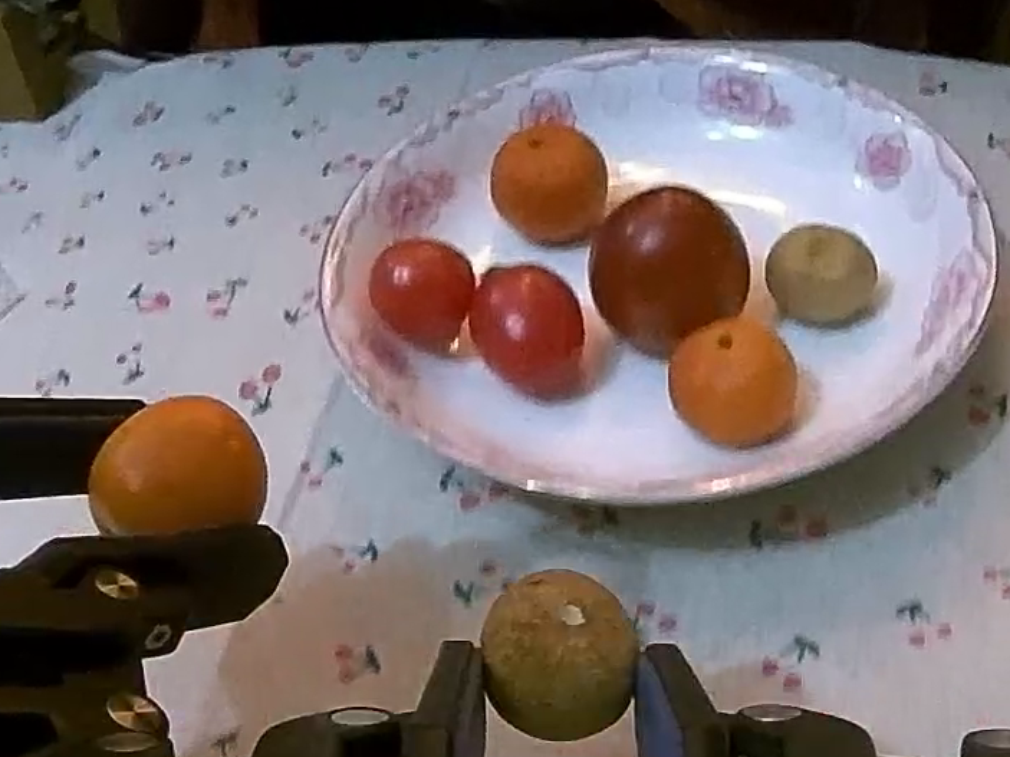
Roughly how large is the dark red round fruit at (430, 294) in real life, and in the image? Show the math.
Real span ≈ 2.8 cm
Edges: (371, 273), (468, 307)
Apparent span = √((468 - 371)² + (307 - 273)²) = 103 px
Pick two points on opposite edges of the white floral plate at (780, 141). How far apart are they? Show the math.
Real span ≈ 17.7 cm
Edges: (322, 274), (994, 274)
Apparent span = 994 - 322 = 672 px
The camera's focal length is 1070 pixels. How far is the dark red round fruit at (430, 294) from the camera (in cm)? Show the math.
Depth = focal length × real span / apparent span = 1070 × 2.8 / 103 = 29.1 cm
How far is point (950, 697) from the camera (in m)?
0.215
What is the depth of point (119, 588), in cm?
13.9
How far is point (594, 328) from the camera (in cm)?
29.5
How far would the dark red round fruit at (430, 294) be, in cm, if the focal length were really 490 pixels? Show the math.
Depth = focal length × real span / apparent span = 490 × 2.8 / 103 = 13.3 cm
